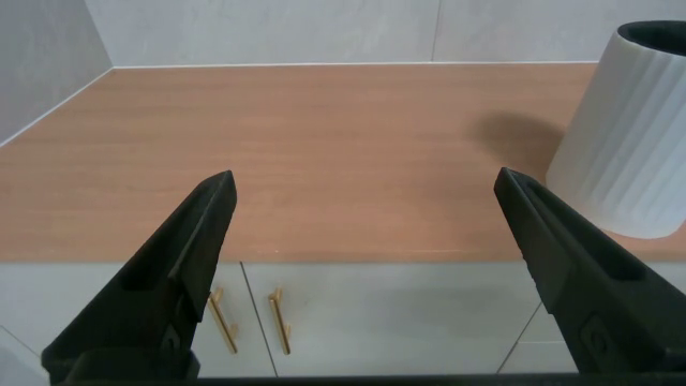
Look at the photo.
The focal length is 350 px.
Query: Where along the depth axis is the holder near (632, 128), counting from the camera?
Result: That's 346 mm.
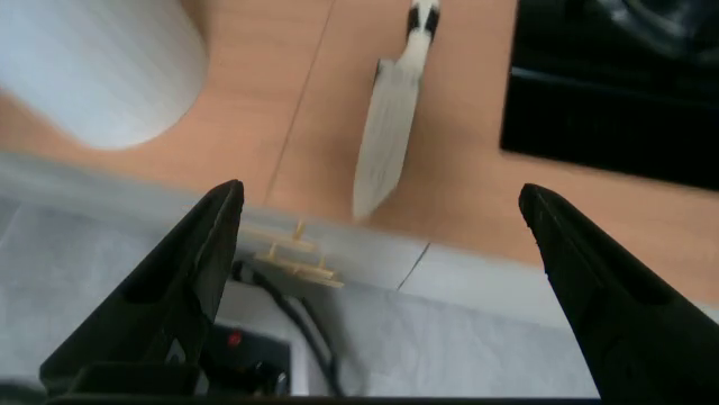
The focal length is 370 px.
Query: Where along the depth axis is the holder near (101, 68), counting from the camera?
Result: That's 271 mm.
